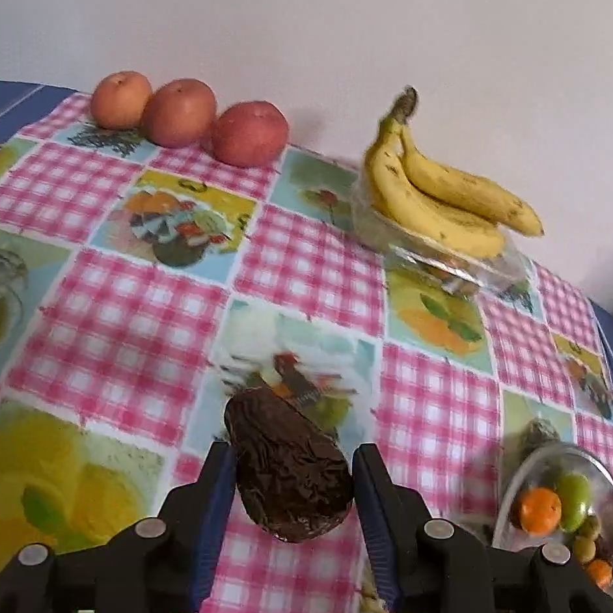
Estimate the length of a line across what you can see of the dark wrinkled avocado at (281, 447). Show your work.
Actual span ≈ 5.4 cm
Endpoints: (258, 388), (315, 536)
Span in pixels = √((315 - 258)² + (536 - 388)²) = 159 px
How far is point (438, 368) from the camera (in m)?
0.310
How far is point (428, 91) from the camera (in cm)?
35.5
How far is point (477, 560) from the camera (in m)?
0.061
